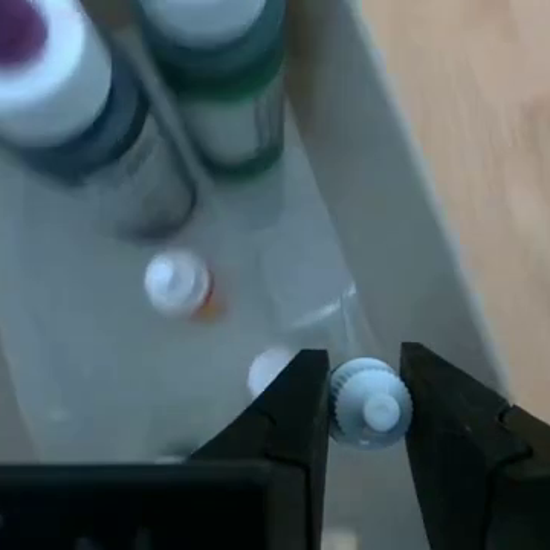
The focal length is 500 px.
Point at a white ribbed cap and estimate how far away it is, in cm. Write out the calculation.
Pixel: (188, 29)
Edges: (152, 23), (252, 23)
Size in pixels = 252 − 152 = 100 px
True size ≈ 2.1 cm
Depth = focal length × true size / size in pixels = 500 × 2.1 / 100 = 10.5 cm
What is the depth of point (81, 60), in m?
0.094
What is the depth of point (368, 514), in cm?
17.4
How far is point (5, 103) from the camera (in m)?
0.090
